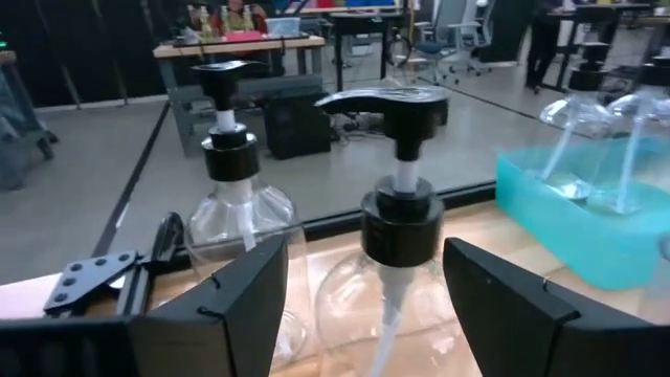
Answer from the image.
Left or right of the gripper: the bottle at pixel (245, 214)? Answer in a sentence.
With the gripper as reference, the bottle at pixel (245, 214) sits to the left.
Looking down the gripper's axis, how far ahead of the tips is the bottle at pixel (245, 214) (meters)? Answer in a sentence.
The fingertips would draw level with the bottle at pixel (245, 214) after a forward move of 0.088 m.
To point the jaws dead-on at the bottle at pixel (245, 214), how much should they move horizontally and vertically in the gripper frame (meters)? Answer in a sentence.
The in-plane displacement from the gripper axis to the bottle at pixel (245, 214) amounts to 0.065 m to the left and 0.025 m down.
